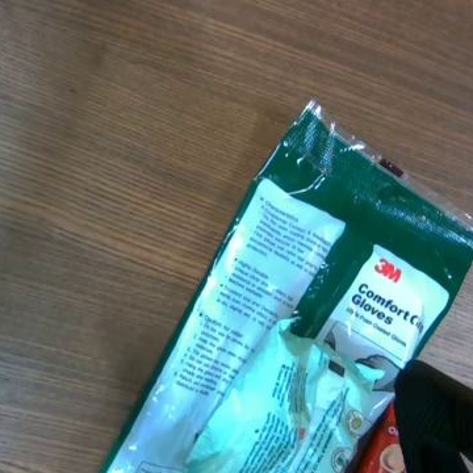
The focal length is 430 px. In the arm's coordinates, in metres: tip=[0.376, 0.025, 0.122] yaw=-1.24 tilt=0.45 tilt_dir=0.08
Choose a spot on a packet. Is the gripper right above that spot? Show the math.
Packet: at (337, 214)
Where the gripper would land: (140, 294)
Offset right in the picture ≈ 0.104 m
Offset up in the picture ≈ 0.044 m
Picture right, in the arm's axes = (cos(yaw), sin(yaw)) = (cos(-1.24), sin(-1.24)) = (0.325, -0.946)
Picture up, in the arm's axes = (-sin(yaw), cos(yaw)) = (0.946, 0.325)
Move = offset right × picture right + offset up × picture up = 0.104 × (0.325, -0.946) + 0.044 × (0.946, 0.325) = (0.075, -0.084) m
New position = tip + move = (0.376, 0.025) + (0.075, -0.084) = (0.451, -0.059) m
Length of the move = √(0.075² + (-0.084)²) = 0.113 m
Lined up (within 0.02 m)? 0.113 ≥ 0.02, so no
